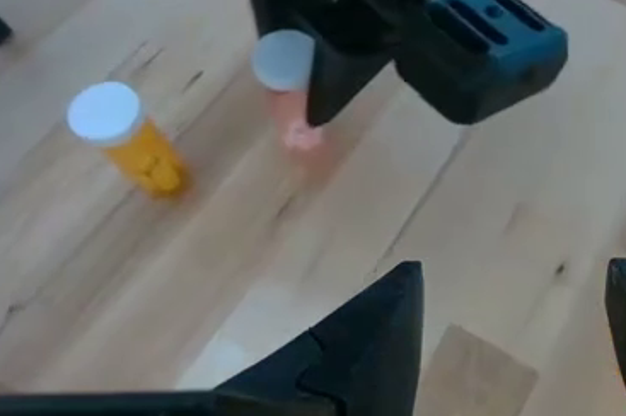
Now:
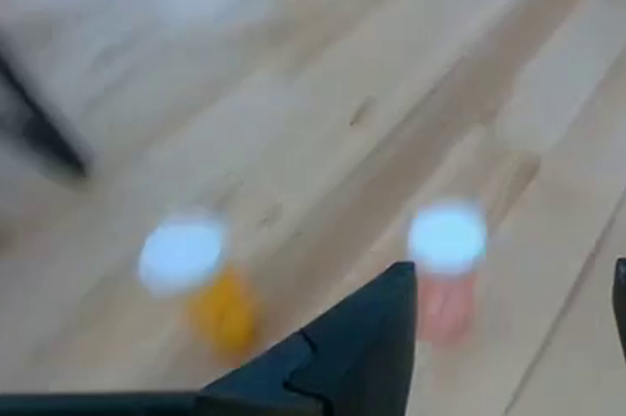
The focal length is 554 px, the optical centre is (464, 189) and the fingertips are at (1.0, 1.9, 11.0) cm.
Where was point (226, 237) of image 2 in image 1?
[149, 100]
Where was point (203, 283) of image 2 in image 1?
[126, 140]
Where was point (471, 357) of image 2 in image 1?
[358, 186]
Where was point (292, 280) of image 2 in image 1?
[214, 137]
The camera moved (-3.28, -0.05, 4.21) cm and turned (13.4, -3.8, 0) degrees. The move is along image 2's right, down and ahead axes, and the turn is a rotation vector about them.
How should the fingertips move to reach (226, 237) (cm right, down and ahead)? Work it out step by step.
In image 1: (149, 100)
Lens distortion: small, but there's too little parallax to triangulate reliably
Estimated depth ≈ 25.6 cm
Right of the camera = (x - centre x) × depth / focal length = (226 - 464) × 25.6 / 554 = -11.0 cm
Down from the camera = (y - centre y) × depth / focal length = (237 - 189) × 25.6 / 554 = 2.2 cm
From the fingertips = (right, down, depth) - fingertips = (-11.0, 2.2, 25.6) - (1.0, 1.9, 11.0) = (-12.0, 0.3, 14.6) cm
Between the fingers? no
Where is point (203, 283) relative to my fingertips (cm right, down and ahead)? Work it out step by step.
In image 1: (126, 140)
Lens distortion: small, but there's too little parallax to triangulate reliably
Estimated depth ≈ 18.0 cm
Right of the camera = (x - centre x) × depth / focal length = (203 - 464) × 18.0 / 554 = -8.5 cm
Down from the camera = (y - centre y) × depth / focal length = (283 - 189) × 18.0 / 554 = 3.1 cm
From the fingertips = (right, down, depth) - fingertips = (-8.5, 3.1, 18.0) - (1.0, 1.9, 11.0) = (-9.5, 1.2, 7.0) cm
Between the fingers? no
